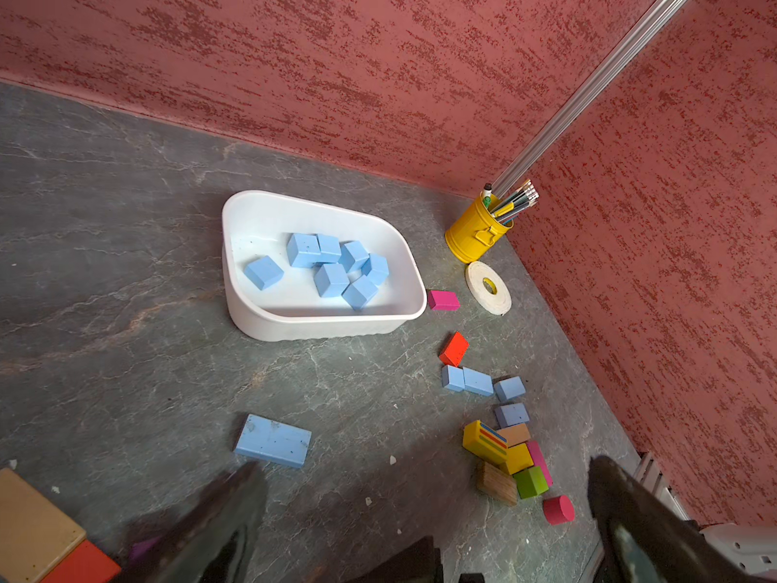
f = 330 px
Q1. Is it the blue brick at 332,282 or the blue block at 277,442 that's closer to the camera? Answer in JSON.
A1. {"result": "blue block"}

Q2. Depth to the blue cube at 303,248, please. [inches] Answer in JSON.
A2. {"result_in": 16.3}

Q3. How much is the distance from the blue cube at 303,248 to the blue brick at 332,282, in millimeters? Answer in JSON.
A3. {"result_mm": 55}

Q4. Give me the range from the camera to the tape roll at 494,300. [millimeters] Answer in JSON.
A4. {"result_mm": 684}

